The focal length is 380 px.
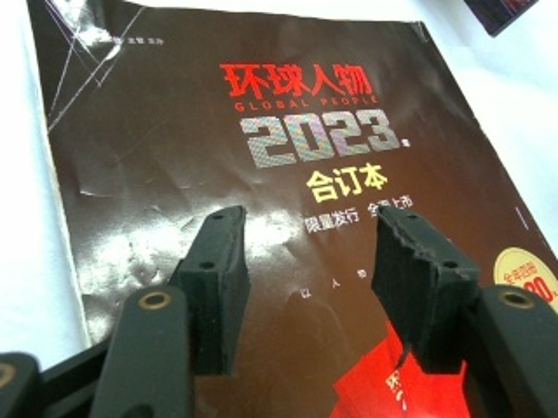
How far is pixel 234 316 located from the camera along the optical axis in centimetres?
8.1

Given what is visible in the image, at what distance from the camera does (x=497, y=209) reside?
0.192 metres

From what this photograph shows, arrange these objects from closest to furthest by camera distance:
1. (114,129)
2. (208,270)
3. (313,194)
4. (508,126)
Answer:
(208,270), (114,129), (313,194), (508,126)

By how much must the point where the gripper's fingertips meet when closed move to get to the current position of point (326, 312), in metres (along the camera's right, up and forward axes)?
(0.007, -0.029, 0.020)

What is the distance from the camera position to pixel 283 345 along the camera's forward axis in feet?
0.401

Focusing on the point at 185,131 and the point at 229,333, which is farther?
the point at 185,131

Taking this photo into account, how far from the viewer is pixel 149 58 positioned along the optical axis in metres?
0.146

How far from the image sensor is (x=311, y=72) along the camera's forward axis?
180mm

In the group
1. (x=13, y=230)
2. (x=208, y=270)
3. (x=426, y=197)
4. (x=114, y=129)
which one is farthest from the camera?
(x=426, y=197)

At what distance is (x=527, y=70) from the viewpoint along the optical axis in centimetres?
28.0

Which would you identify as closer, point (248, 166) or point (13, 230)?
point (13, 230)

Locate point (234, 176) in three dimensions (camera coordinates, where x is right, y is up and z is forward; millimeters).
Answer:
(-16, 12, 141)

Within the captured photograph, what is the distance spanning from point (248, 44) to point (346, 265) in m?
0.107

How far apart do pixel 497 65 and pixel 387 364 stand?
0.235 m

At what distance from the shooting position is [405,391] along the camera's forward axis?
132 millimetres

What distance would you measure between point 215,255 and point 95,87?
0.091 m

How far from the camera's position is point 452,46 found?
25.1 centimetres

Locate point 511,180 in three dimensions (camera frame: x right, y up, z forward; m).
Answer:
(0.129, 0.016, 0.208)

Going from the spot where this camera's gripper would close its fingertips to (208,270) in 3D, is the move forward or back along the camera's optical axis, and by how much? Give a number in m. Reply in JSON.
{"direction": "back", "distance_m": 0.043}

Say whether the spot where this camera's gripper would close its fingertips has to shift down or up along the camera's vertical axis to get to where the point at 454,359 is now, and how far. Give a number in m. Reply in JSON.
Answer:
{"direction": "down", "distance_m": 0.023}

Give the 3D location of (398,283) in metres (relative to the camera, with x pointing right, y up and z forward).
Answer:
(0.028, -0.017, 0.087)

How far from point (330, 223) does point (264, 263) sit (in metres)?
0.034

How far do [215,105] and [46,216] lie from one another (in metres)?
0.072

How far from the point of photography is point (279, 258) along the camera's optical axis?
5.29 inches

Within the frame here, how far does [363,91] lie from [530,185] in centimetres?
11.9

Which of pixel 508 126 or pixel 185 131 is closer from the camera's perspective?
pixel 185 131

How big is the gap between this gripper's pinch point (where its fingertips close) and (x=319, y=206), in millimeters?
38
